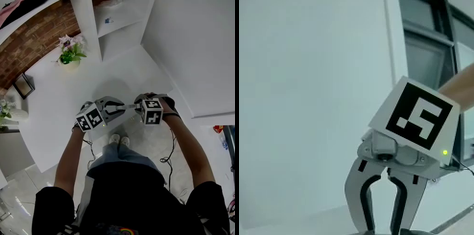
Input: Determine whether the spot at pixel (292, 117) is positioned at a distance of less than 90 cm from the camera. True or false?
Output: true
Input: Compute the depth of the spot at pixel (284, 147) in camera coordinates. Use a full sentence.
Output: Looking through the camera, the spot at pixel (284, 147) is about 63.2 cm away.
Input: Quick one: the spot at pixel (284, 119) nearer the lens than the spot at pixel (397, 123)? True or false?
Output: false
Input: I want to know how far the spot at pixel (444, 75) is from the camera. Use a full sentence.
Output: Seen from the camera, the spot at pixel (444, 75) lies at a depth of 156.3 cm.
